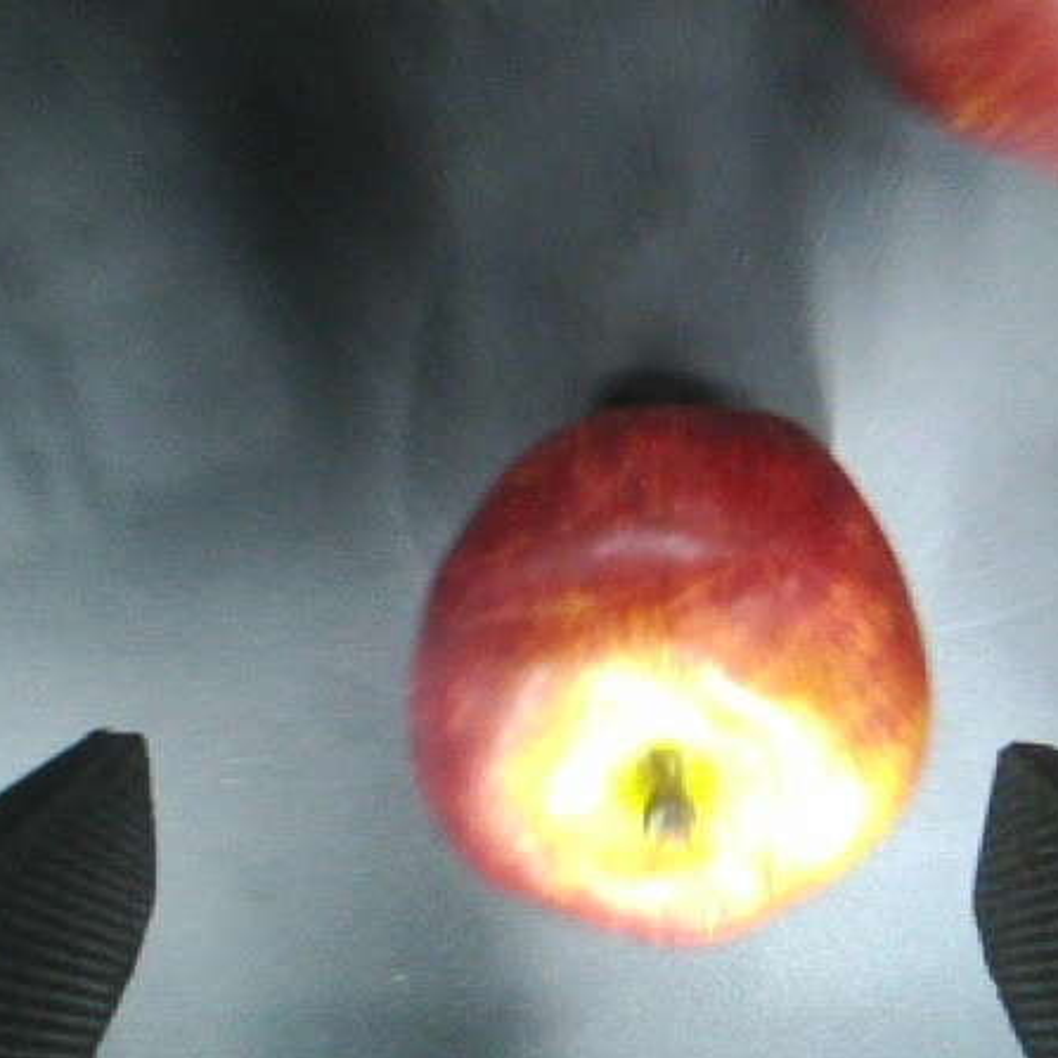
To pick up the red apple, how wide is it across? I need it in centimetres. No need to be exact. 7 centimetres.
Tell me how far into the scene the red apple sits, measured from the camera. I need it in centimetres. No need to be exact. 14 centimetres.
